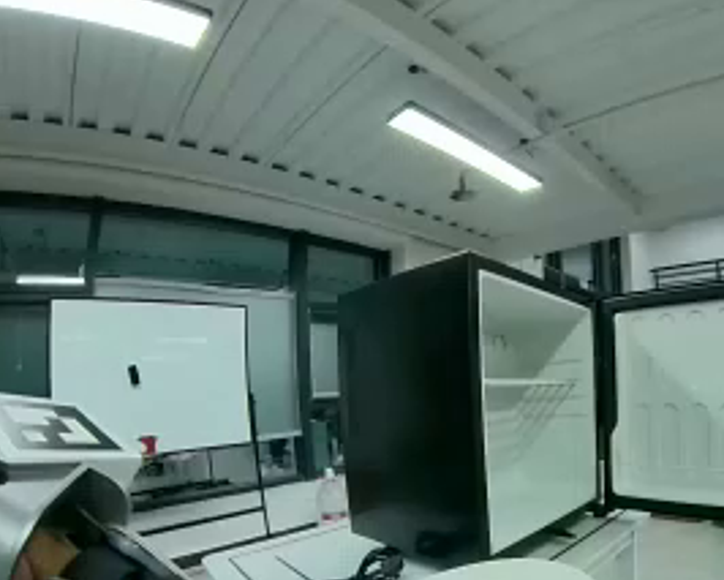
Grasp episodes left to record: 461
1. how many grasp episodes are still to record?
461 episodes
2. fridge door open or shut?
Wide open.
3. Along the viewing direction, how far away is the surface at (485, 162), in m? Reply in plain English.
Roughly 2.68 m.
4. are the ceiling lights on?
Yes, they're on.
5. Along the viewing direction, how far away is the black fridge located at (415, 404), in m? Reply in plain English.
The depth is 0.63 m.
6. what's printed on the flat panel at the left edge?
It has a blocky black-and-white square marker on it.
